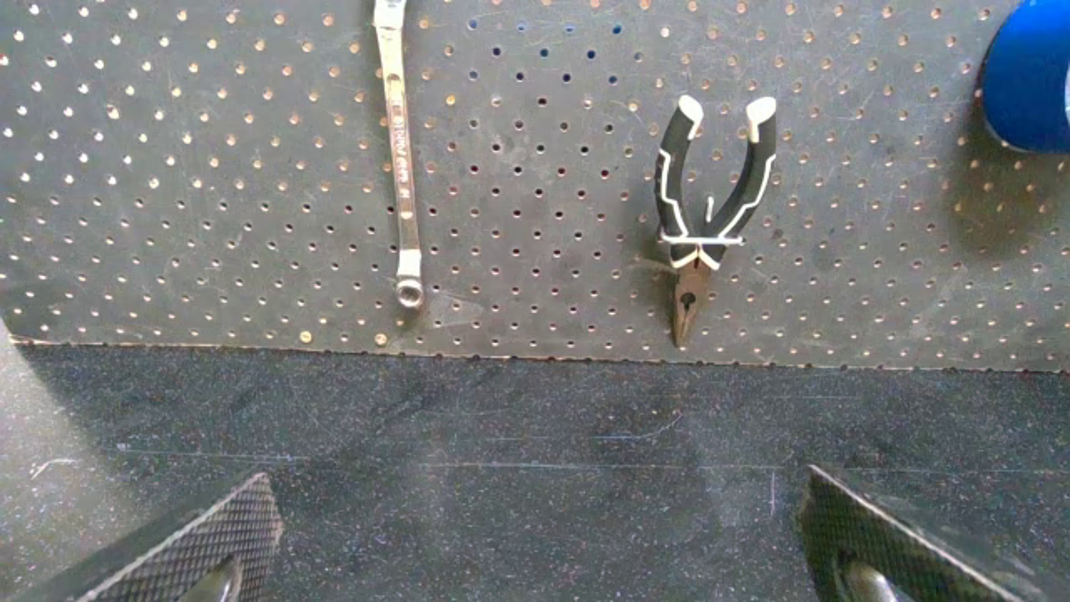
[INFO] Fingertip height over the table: 149 millimeters
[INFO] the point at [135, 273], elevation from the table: 56 millimeters
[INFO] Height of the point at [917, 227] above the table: 102 millimeters
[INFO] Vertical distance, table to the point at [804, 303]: 48 millimeters
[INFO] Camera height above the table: 229 millimeters
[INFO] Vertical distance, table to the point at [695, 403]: 0 millimeters
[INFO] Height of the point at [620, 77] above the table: 183 millimeters
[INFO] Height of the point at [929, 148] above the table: 150 millimeters
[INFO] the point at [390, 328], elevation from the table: 21 millimeters
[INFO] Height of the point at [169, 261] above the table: 66 millimeters
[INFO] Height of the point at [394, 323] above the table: 24 millimeters
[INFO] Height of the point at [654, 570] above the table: 0 millimeters
